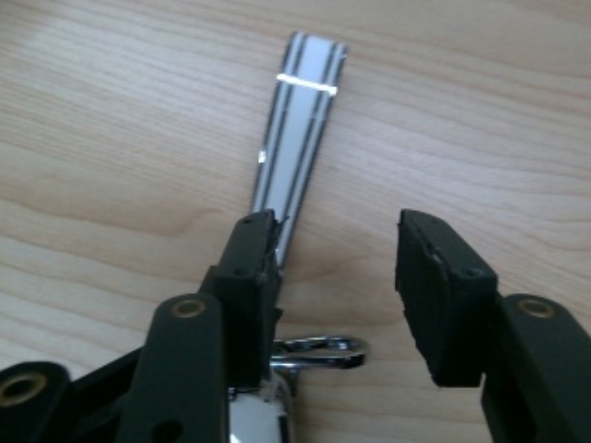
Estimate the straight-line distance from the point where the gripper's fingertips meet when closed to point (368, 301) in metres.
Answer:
0.033

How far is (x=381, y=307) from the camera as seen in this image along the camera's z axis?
0.446ft

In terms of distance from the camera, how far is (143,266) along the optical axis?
136 mm

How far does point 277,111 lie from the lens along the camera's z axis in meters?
0.114

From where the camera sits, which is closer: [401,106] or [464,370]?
[464,370]

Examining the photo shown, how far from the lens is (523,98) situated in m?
0.134

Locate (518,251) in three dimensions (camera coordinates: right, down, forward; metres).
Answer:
(0.077, 0.011, 0.135)

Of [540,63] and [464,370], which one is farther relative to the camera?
[540,63]

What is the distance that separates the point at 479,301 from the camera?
0.240 ft

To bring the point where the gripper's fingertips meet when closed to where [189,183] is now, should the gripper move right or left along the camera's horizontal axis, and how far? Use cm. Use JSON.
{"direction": "left", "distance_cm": 4.7}

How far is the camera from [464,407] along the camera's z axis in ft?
0.449

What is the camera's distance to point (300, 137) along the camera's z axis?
0.116 meters

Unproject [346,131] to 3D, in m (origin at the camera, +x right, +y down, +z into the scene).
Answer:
(0.017, -0.030, 0.135)

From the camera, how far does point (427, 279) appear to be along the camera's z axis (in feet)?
0.274

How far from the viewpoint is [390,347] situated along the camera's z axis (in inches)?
5.37

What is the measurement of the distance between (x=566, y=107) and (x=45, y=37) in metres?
0.177

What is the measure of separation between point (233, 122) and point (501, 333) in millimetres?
102

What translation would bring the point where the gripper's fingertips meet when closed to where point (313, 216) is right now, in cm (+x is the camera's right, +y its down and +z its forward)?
(-0.6, -1.0, 2.3)

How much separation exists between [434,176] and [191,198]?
0.083 metres

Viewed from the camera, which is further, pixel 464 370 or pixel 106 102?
pixel 106 102

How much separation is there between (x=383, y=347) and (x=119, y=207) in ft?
0.333

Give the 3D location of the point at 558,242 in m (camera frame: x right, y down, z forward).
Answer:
(0.091, 0.007, 0.135)

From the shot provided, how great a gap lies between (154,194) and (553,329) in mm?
118

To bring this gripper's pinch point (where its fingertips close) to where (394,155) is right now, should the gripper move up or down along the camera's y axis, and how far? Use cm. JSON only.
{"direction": "up", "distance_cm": 3.1}

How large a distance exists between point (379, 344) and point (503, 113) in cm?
8.9
